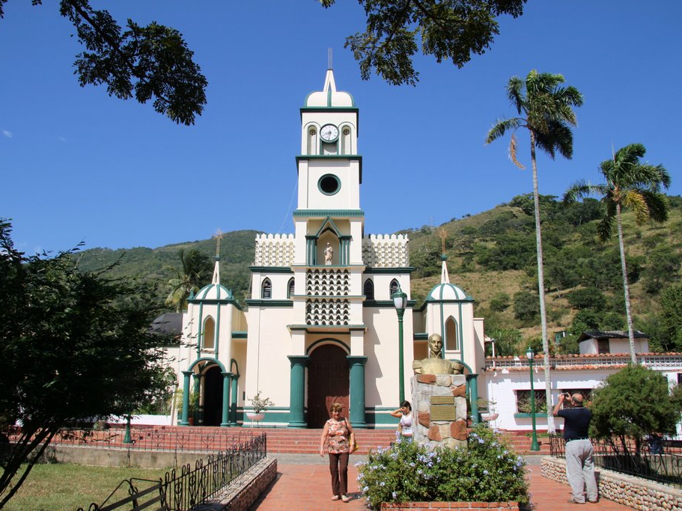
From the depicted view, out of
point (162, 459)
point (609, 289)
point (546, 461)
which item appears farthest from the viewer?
point (609, 289)

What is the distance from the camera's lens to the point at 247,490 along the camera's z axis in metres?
9.83

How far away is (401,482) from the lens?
29.5 ft

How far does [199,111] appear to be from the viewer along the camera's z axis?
27.1 ft

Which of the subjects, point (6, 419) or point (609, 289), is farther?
point (609, 289)

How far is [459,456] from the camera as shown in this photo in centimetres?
918

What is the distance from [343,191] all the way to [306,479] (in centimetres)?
1611

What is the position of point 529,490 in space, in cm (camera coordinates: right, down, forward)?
(376, 469, 1202)

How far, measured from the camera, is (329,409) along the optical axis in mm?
25448

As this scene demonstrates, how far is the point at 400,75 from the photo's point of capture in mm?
8930

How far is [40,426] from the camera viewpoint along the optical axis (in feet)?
22.0

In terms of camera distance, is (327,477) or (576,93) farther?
(576,93)

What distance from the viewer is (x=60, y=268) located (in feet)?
23.1

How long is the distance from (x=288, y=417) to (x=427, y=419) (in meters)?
16.1

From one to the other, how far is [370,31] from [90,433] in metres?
6.63

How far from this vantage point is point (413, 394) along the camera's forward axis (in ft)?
34.2

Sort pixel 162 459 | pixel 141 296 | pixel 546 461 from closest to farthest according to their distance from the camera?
pixel 141 296, pixel 546 461, pixel 162 459

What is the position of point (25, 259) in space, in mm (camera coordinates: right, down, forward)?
(-3629, 52, 6826)

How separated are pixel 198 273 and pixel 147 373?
141ft

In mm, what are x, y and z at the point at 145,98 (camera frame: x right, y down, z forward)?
(-2636, -2120, 8042)

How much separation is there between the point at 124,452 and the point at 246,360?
30.5 ft

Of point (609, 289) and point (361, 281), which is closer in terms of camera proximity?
point (361, 281)

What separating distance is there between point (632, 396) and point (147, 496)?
1066 cm
